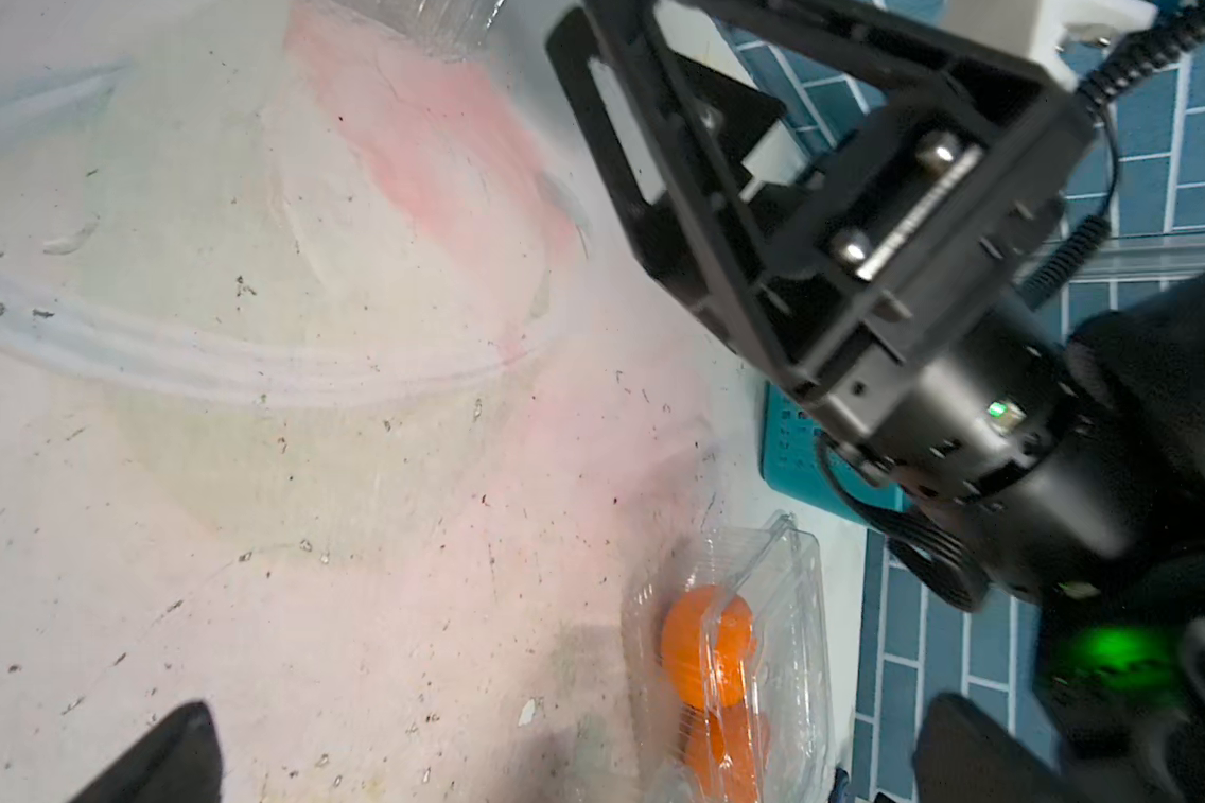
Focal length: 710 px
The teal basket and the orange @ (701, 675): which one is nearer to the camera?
Looks like the orange.
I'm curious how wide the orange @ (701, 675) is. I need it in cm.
5.1 centimeters, roughly.
